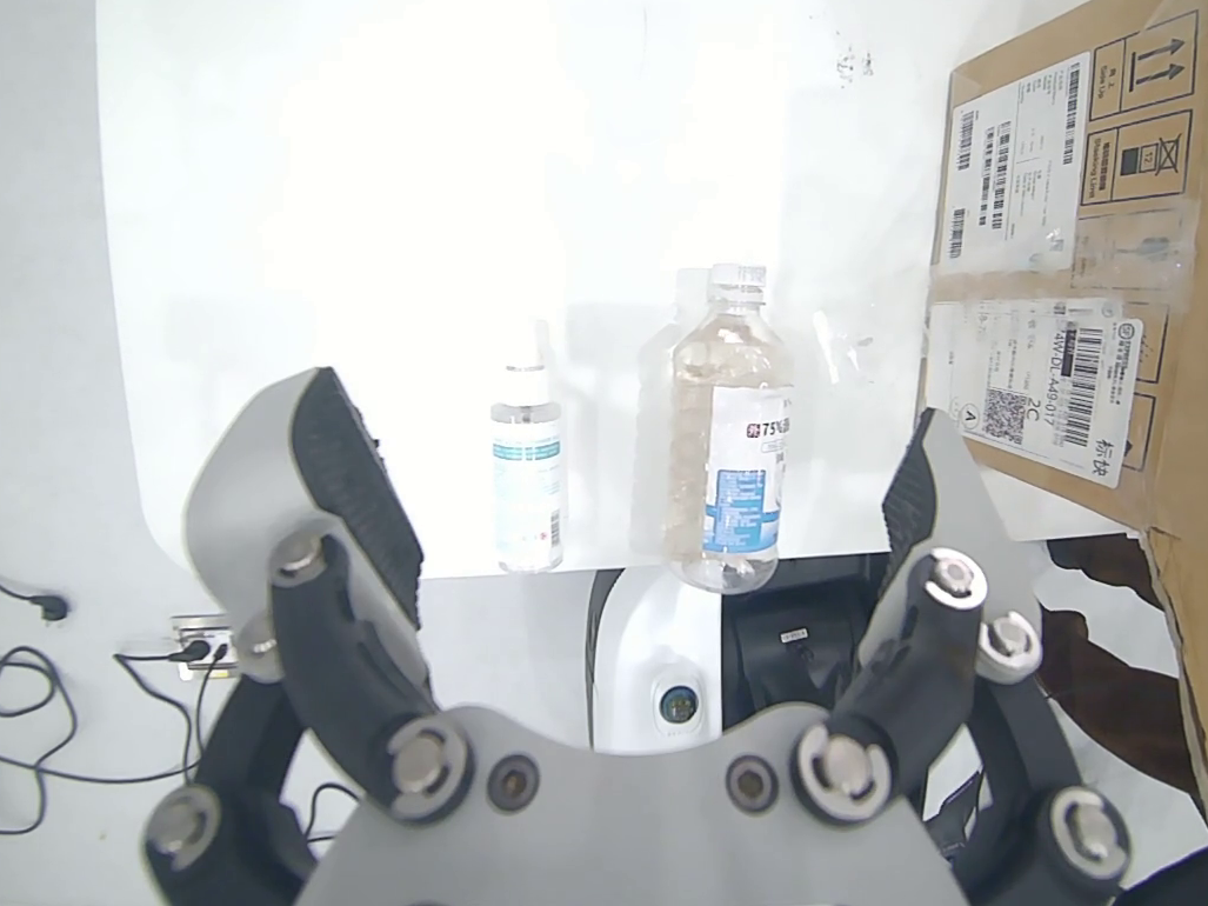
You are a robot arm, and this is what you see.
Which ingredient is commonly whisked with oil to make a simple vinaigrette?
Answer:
Vinegar
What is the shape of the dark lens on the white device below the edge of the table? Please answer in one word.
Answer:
Round
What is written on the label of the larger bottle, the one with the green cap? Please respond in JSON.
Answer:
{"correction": "The larger bottle has a white cap, not a green one.", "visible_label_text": "75%"}
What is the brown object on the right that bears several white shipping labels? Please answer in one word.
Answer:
Box
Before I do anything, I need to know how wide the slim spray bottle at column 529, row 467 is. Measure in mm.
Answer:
38
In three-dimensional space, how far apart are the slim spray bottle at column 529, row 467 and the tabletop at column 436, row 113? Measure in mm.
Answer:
196
